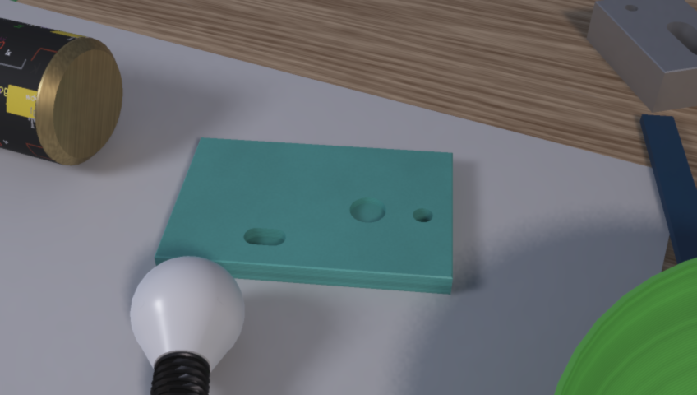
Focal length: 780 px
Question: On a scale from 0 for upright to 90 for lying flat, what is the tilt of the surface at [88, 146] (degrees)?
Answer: About 0°.

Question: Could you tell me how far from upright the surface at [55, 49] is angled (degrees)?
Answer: About 82°.

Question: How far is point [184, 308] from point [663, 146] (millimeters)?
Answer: About 217 mm.

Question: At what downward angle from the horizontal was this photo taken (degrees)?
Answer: About 42°.

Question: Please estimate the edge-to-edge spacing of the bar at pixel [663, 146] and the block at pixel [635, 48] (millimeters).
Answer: About 7 mm.

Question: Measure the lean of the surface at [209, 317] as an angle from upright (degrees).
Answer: About 42°.

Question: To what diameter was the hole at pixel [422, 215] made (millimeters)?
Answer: About 8 mm.

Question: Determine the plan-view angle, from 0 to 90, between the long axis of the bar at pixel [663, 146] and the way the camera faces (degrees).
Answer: About 7°.

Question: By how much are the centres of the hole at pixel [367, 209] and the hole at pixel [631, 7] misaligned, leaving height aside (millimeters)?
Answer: About 187 mm.

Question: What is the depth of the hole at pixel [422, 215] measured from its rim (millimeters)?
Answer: About 5 mm.

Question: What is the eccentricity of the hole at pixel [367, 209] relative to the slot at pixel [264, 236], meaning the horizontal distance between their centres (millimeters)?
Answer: About 41 mm.

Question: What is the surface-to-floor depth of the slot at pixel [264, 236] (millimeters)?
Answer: About 5 mm.

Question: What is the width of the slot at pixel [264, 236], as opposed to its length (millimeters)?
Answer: About 9 mm.

